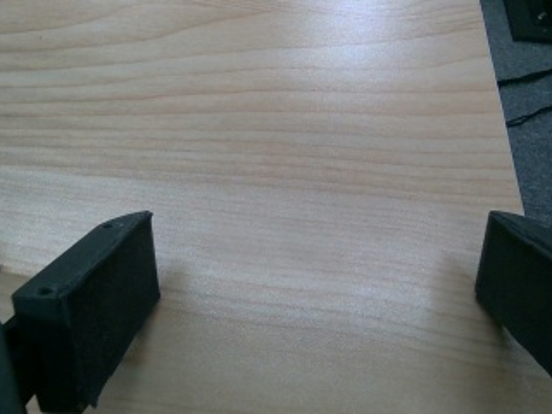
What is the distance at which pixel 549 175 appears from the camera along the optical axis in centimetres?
95.1

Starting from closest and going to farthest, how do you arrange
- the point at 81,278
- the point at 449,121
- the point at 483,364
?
the point at 81,278
the point at 483,364
the point at 449,121

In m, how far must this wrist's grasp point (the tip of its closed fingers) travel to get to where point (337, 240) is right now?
0.01

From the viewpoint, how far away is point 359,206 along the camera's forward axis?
12.7 centimetres

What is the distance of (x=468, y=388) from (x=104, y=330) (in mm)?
95

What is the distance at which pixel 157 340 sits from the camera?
103 mm

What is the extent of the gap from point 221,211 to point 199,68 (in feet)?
0.22

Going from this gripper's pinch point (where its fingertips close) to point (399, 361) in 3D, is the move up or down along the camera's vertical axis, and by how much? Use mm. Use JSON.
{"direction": "down", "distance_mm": 37}

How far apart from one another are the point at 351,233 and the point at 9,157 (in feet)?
0.42

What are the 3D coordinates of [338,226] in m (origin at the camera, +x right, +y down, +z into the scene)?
(0.021, 0.007, 0.124)

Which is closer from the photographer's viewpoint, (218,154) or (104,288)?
(104,288)

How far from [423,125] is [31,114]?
152 mm

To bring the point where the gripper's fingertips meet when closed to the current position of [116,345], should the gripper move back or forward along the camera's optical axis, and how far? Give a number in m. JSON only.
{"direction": "back", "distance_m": 0.036}

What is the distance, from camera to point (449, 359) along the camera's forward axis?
0.10 meters

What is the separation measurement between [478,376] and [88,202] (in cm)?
13.4

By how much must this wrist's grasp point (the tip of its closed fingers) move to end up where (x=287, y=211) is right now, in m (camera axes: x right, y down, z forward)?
(-0.008, -0.005, 0.015)

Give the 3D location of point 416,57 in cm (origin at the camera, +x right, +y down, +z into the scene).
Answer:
(5.9, -6.3, 15.6)

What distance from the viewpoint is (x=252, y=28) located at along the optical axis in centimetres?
16.6

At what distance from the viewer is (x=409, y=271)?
11.6cm

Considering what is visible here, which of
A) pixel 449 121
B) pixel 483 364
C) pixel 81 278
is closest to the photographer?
pixel 81 278

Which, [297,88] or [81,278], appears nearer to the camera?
[81,278]

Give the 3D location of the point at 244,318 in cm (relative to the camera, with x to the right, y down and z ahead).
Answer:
(-0.9, 3.3, 11.2)

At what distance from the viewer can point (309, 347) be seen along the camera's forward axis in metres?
0.11

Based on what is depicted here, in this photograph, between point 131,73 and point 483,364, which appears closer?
point 483,364

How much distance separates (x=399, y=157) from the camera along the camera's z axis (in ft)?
0.44

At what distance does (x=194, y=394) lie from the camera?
10.4 centimetres

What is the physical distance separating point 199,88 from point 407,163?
3.40 inches
